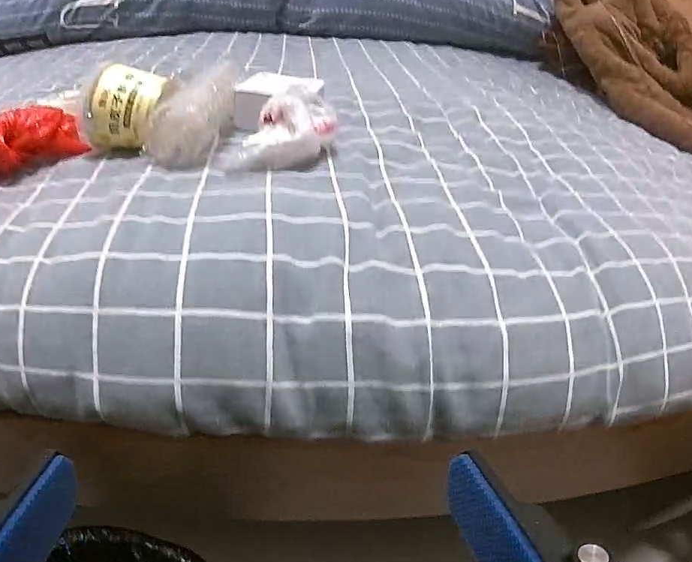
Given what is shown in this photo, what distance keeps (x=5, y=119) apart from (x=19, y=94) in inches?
13.31

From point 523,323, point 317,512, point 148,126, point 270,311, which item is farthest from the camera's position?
point 317,512

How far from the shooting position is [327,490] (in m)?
0.347

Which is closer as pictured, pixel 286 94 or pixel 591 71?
pixel 286 94

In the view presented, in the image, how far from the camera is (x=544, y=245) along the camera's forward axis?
326 millimetres

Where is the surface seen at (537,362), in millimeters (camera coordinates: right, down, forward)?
(118, 46, 262)

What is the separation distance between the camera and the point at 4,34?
0.758m

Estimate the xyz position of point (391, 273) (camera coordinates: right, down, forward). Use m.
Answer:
(0.027, -0.005, 0.275)

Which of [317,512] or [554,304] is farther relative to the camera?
[317,512]

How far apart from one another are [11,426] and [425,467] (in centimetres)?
32.1

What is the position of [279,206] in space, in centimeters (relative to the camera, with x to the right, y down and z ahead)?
(-4.3, -4.9, 30.2)

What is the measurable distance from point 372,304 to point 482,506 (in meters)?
0.172

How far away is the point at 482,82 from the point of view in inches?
27.24

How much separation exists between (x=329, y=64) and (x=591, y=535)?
902mm

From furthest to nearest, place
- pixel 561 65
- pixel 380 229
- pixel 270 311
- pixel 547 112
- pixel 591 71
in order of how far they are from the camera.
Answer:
pixel 561 65 → pixel 591 71 → pixel 547 112 → pixel 380 229 → pixel 270 311

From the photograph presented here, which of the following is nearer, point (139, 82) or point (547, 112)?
point (139, 82)

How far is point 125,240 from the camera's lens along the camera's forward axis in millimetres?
256

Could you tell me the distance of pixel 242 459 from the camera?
11.91 inches

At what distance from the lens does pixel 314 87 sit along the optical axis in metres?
0.415

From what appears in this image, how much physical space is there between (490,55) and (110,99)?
2.920ft

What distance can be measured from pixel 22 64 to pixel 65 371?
34.46 inches

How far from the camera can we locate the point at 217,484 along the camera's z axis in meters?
0.328

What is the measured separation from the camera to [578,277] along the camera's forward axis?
0.995 feet
